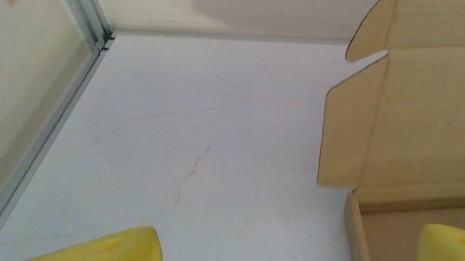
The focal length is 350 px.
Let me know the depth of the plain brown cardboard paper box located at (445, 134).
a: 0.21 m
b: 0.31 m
b
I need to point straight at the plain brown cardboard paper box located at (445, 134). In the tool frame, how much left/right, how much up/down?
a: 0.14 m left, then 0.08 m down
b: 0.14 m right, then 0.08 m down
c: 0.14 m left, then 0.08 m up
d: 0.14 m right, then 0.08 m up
b
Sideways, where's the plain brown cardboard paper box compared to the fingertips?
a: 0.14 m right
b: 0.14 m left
a
